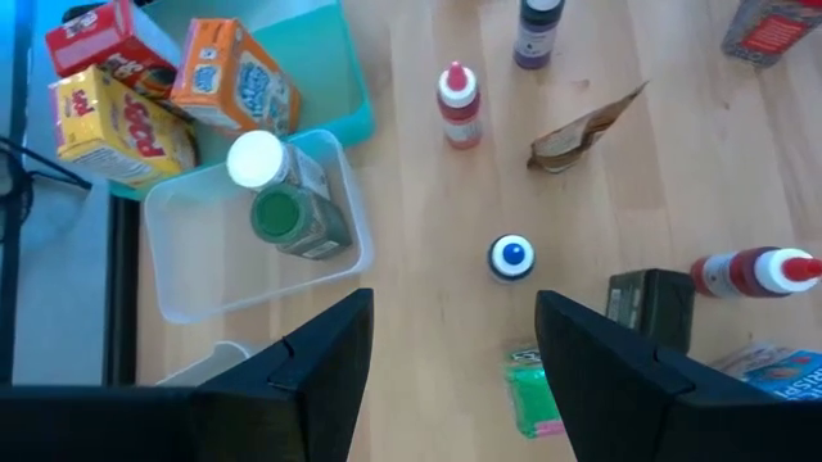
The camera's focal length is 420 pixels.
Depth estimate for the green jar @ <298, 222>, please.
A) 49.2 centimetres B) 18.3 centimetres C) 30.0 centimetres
C)
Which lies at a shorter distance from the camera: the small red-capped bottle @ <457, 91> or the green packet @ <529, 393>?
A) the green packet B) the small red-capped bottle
A)
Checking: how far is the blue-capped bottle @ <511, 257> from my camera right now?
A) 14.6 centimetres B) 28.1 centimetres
B)
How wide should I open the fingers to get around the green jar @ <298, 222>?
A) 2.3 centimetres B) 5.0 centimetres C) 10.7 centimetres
B)
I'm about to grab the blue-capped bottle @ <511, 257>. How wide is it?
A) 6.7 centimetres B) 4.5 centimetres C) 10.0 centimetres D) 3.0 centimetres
D)
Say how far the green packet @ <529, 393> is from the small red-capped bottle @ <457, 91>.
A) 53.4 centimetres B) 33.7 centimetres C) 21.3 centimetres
C)
